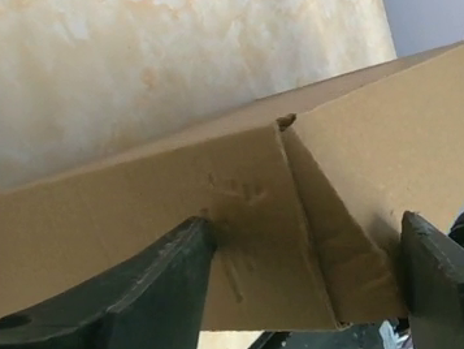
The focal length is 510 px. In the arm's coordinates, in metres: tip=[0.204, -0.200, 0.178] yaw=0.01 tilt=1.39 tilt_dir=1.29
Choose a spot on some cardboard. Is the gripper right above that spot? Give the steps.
Cardboard: at (306, 179)
Going straight down, the gripper lands at: (302, 226)
Error right in the picture ≈ -0.020 m
Error up in the picture ≈ 0.007 m
Picture right, in the arm's axes = (cos(yaw), sin(yaw)) = (cos(0.01), sin(0.01)) = (1.000, 0.010)
Picture up, in the arm's axes = (-sin(yaw), cos(yaw)) = (-0.010, 1.000)
Move = error right × picture right + error up × picture up = -0.020 × (1.000, 0.010) + 0.007 × (-0.010, 1.000) = (-0.020, 0.007) m
New position = tip + move = (0.204, -0.200) + (-0.020, 0.007) = (0.184, -0.193) m
Distance to move = √((-0.020)² + 0.007²) = 0.021 m
Lined up (within 0.02 m)? 0.021 ≥ 0.02, so no
